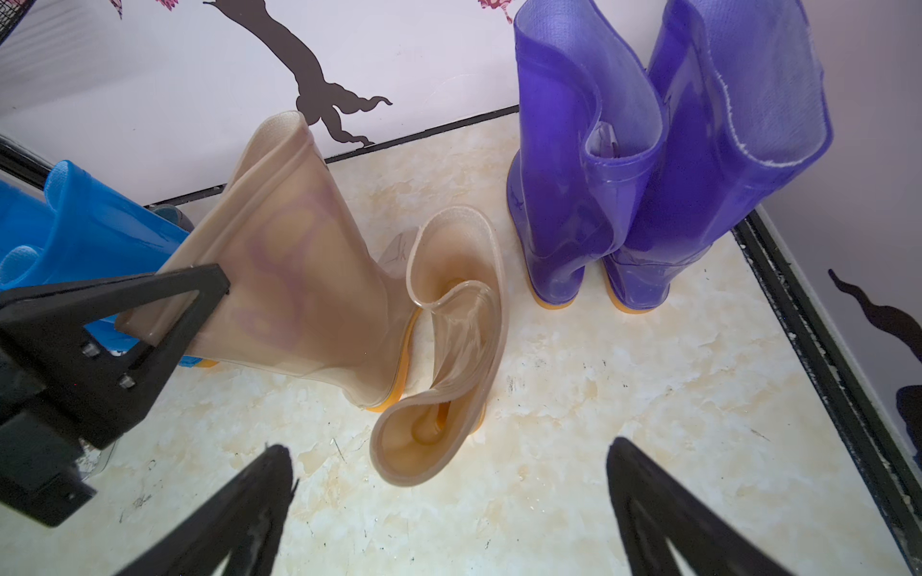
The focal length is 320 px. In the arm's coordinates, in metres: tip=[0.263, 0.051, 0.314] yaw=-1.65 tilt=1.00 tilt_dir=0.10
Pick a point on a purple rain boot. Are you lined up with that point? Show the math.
Purple rain boot: pixel (590, 109)
Going straight down, the gripper lands at: (521, 468)
Gap right in the picture ≈ 0.078 m
Gap up in the picture ≈ 0.183 m
Picture right, in the arm's axes = (cos(yaw), sin(yaw)) = (cos(-1.65), sin(-1.65)) = (-0.079, -0.997)
Picture up, in the arm's axes = (-sin(yaw), cos(yaw)) = (0.997, -0.079)
Move = gap right * picture right + gap up * picture up = 0.078 * (-0.079, -0.997) + 0.183 * (0.997, -0.079) = (0.176, -0.092) m
Goal = tip + move = (0.263, 0.051) + (0.176, -0.092) = (0.439, -0.041) m
Distance to move = sqrt(0.176^2 + (-0.092)^2) = 0.199 m
Lined up (within 0.02 m)? 0.199 >= 0.02, so no
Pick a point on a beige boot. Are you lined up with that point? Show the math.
Beige boot: pixel (315, 317)
Going straight down, the gripper lands at: (521, 468)
Gap right in the picture ≈ -0.141 m
Gap up in the picture ≈ 0.097 m
Picture right, in the arm's axes = (cos(yaw), sin(yaw)) = (cos(-1.65), sin(-1.65)) = (-0.079, -0.997)
Picture up, in the arm's axes = (-sin(yaw), cos(yaw)) = (0.997, -0.079)
Move = gap right * picture right + gap up * picture up = -0.141 * (-0.079, -0.997) + 0.097 * (0.997, -0.079) = (0.108, 0.133) m
Goal = tip + move = (0.263, 0.051) + (0.108, 0.133) = (0.371, 0.184) m
Distance to move = sqrt(0.108^2 + 0.133^2) = 0.171 m
Lined up (within 0.02 m)? 0.171 >= 0.02, so no
